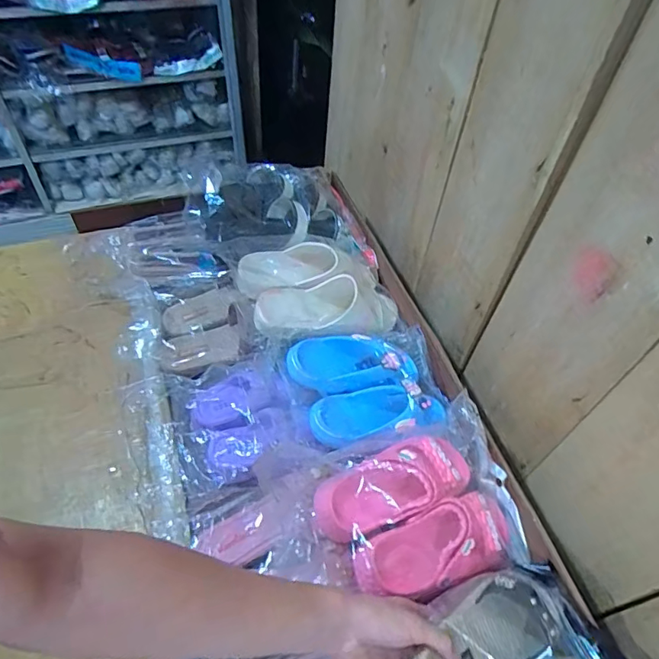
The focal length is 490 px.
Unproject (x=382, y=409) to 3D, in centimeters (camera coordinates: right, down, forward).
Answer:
(7.9, 12.0, 73.3)

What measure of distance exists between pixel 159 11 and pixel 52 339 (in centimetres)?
117.4

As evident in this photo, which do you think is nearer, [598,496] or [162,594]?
[162,594]

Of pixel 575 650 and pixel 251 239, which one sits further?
pixel 251 239

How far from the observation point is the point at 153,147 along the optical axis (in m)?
1.788

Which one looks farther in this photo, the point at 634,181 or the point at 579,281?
the point at 579,281

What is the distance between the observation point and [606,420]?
588 millimetres

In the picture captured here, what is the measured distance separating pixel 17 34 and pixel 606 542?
1750 mm

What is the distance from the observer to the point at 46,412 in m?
0.728

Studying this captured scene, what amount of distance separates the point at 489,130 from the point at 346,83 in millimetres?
617

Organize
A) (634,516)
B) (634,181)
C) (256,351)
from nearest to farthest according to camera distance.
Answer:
(634,181) < (634,516) < (256,351)

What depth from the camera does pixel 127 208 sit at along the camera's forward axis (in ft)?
3.115

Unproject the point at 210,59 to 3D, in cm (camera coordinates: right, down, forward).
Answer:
(-39.9, -90.4, 167.8)

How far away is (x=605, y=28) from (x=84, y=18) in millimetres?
1431

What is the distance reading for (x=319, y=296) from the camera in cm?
78.6

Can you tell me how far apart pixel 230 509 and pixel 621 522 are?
1.589 ft

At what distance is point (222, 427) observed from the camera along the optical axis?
27.12 inches

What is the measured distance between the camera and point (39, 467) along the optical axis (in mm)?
676

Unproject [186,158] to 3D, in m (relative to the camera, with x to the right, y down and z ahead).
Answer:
(-0.540, -0.645, 1.887)

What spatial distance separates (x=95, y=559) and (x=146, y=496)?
0.302 meters

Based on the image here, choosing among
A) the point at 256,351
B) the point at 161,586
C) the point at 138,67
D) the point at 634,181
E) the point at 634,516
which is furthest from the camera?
the point at 138,67

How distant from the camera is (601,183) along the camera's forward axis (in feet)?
1.753

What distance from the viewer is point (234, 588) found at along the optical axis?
0.388 m
